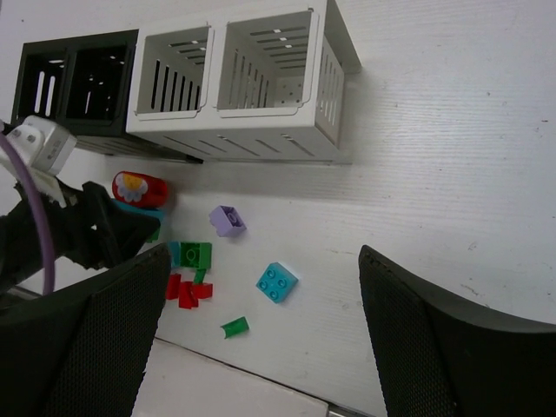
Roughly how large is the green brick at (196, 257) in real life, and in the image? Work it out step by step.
Actual size ≈ 3.2 cm
Opposite edges: (196, 242), (196, 268)
Size in the image = 268 − 242 = 26 px
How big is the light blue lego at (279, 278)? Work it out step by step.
Actual size ≈ 3.5 cm
Opposite edges: (266, 294), (287, 270)
Size in the image = √((287 − 266)² + (294 − 270)²) = 32 px
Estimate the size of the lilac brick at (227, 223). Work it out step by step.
Actual size ≈ 4.0 cm
Opposite edges: (217, 206), (235, 235)
Size in the image = √((235 − 217)² + (235 − 206)²) = 34 px
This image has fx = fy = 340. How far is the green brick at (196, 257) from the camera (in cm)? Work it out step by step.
Depth = focal length × actual size ÷ size in the image = 340 × 3.2 ÷ 26 = 41.8 cm
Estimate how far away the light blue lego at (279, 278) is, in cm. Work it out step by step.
Depth = focal length × actual size ÷ size in the image = 340 × 3.5 ÷ 32 = 37.2 cm
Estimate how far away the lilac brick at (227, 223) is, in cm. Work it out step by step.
Depth = focal length × actual size ÷ size in the image = 340 × 4.0 ÷ 34 = 40.0 cm
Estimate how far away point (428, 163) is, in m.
0.331
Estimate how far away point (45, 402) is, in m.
0.072
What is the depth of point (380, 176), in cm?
34.9
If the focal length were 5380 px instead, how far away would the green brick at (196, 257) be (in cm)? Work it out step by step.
Depth = focal length × actual size ÷ size in the image = 5380 × 3.2 ÷ 26 = 662.2 cm
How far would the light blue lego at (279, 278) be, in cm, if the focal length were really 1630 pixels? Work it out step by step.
Depth = focal length × actual size ÷ size in the image = 1630 × 3.5 ÷ 32 = 178.3 cm
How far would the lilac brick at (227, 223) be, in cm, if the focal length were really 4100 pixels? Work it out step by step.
Depth = focal length × actual size ÷ size in the image = 4100 × 4.0 ÷ 34 = 482.4 cm
